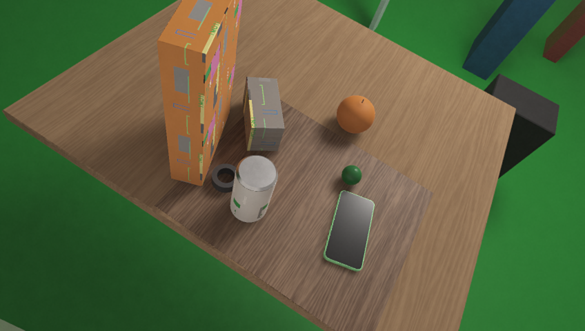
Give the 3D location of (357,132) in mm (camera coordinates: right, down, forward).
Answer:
(138, -71, 798)

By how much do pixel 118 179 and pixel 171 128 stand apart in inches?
7.03

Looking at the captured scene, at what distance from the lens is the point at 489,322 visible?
165.8cm

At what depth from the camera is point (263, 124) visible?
0.692m

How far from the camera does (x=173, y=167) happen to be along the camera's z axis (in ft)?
2.104

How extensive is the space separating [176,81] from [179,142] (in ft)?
0.431

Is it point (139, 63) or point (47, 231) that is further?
point (47, 231)

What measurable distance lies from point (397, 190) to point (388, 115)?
0.678 ft

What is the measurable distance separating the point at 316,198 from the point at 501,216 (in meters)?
1.683

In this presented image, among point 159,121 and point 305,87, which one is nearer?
point 159,121

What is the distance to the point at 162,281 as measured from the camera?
1462 millimetres

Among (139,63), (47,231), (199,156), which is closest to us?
(199,156)

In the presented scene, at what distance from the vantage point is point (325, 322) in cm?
59.6

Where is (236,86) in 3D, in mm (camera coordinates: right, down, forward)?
(-123, -176, 832)

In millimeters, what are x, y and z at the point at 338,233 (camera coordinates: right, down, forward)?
(83, 123, 677)

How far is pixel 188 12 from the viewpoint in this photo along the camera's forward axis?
0.462 m

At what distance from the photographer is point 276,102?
729 mm

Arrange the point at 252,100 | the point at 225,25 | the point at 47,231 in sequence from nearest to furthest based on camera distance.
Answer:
the point at 225,25 < the point at 252,100 < the point at 47,231

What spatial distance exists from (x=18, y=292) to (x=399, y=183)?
1.388m

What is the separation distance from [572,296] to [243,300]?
63.08 inches

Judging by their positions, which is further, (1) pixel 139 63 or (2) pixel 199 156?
(1) pixel 139 63

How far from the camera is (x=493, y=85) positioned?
5.502 feet

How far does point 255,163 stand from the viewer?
0.584m
